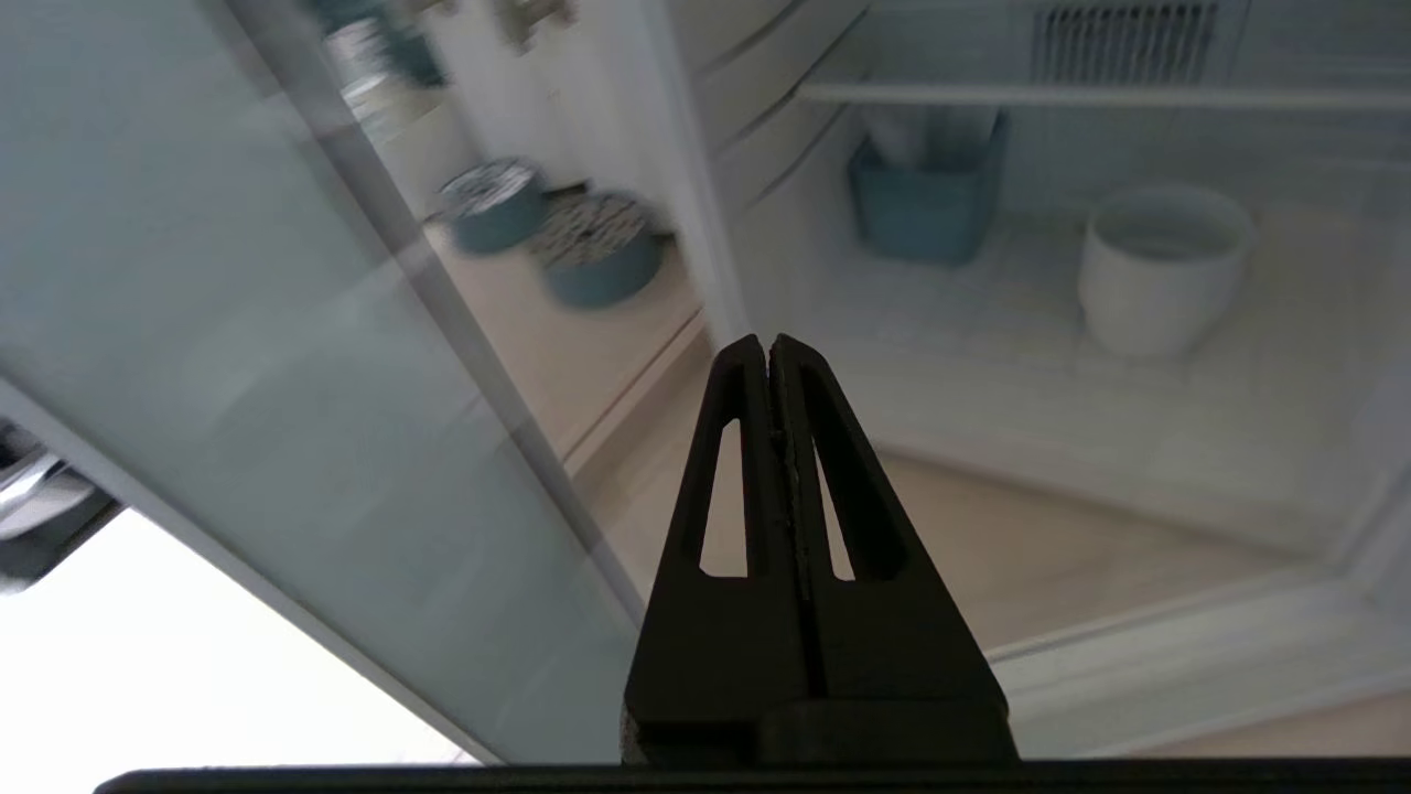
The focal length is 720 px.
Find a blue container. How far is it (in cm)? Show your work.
Pixel: (492, 196)
Edges: (451, 223), (541, 187)
Apparent span = sqrt((541 - 451)^2 + (223 - 187)^2) = 97 px
Actual span: about 10.9 cm
Depth = focal length * actual span / apparent span = 720 * 10.9 / 97 = 80.9 cm
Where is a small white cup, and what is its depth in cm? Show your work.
Pixel: (1173, 235)
Edges: (1152, 357), (1179, 185)
Apparent span = sqrt((1179 - 1152)^2 + (357 - 185)^2) = 174 px
Actual span: about 9.2 cm
Depth = focal length * actual span / apparent span = 720 * 9.2 / 174 = 38.1 cm
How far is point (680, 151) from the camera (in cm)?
36.2
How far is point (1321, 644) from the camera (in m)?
0.324
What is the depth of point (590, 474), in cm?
50.7
